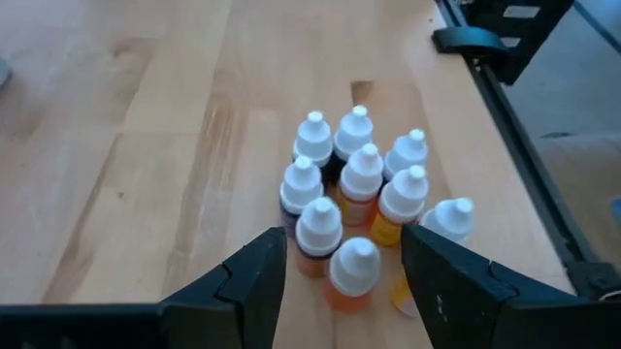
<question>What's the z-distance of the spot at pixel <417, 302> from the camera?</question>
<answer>0.094 m</answer>
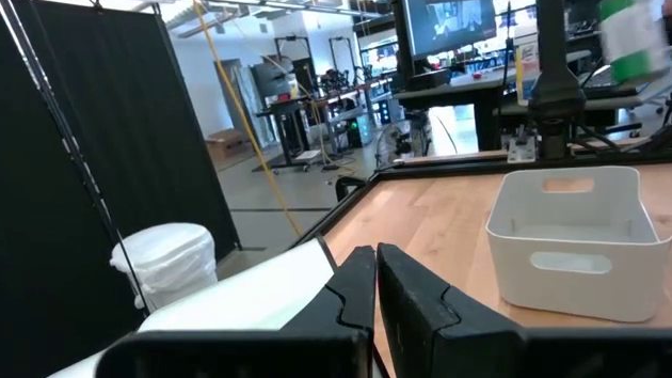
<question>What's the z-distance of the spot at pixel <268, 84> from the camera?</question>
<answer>4.735 m</answer>
